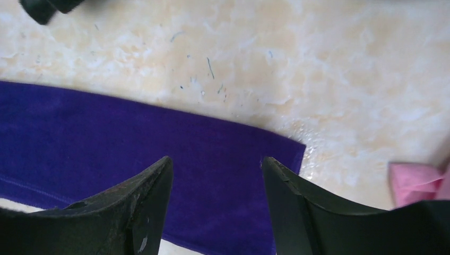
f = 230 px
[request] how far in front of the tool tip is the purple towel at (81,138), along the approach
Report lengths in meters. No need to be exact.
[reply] 0.09
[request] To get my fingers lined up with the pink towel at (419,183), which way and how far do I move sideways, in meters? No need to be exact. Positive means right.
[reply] 0.18
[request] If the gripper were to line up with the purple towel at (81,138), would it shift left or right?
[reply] left
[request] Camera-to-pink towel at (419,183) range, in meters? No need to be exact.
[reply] 0.21
